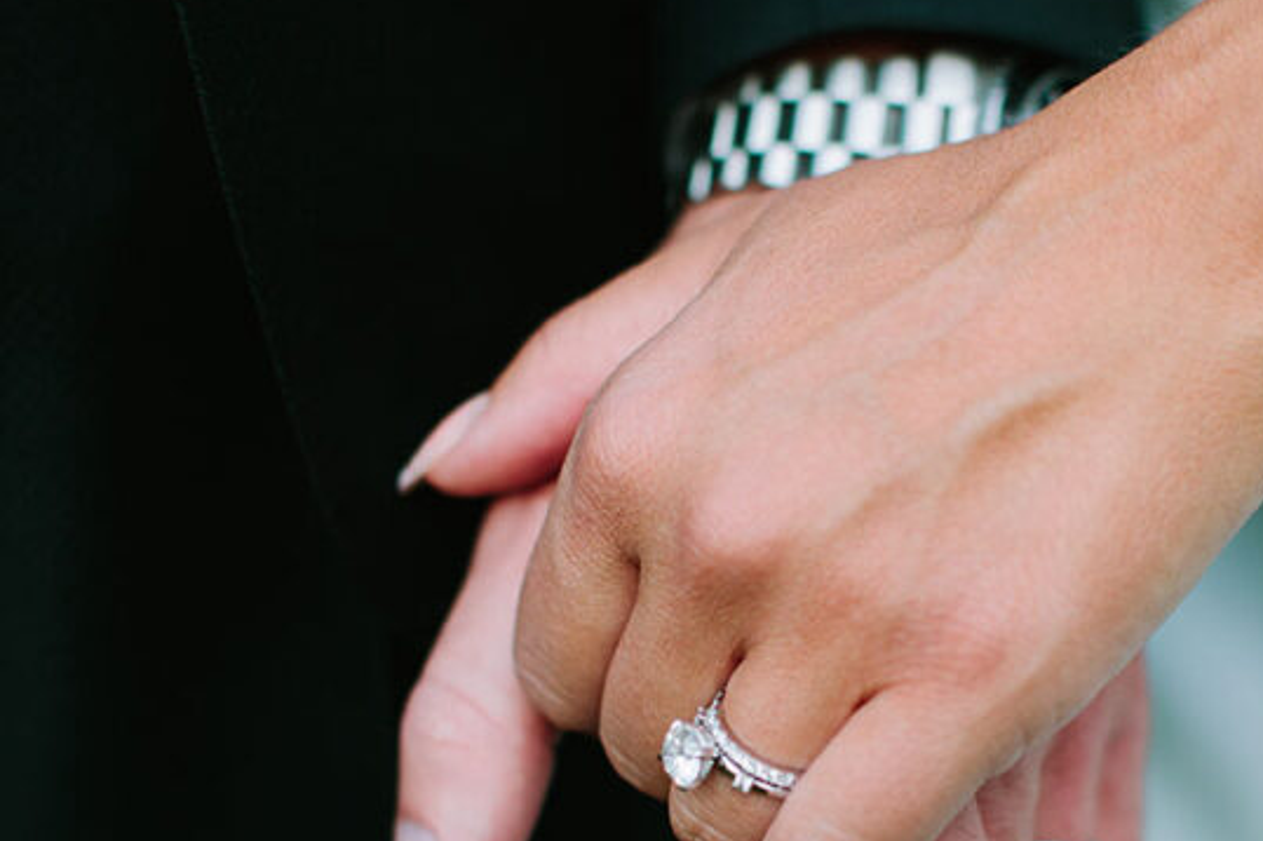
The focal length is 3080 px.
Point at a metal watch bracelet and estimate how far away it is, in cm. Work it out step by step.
Position in the image: (848, 116)
Edge pixels: (667, 153), (1090, 69)
Span in pixels = sqrt((1090 - 667)**2 + (153 - 69)**2) = 431 px
True span ~ 6.6 cm
Depth = focal length * true span / span in pixels = 3080 * 6.6 / 431 = 47.2 cm
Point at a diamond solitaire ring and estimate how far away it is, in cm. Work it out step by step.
Position in the image: (721, 752)
Edge pixels: (665, 734), (794, 785)
Span in pixels = sqrt((794 - 665)**2 + (785 - 734)**2) = 139 px
True span ~ 1.9 cm
Depth = focal length * true span / span in pixels = 3080 * 1.9 / 139 = 42.1 cm
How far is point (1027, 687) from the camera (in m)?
0.403
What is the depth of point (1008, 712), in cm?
40.4
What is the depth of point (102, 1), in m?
0.448
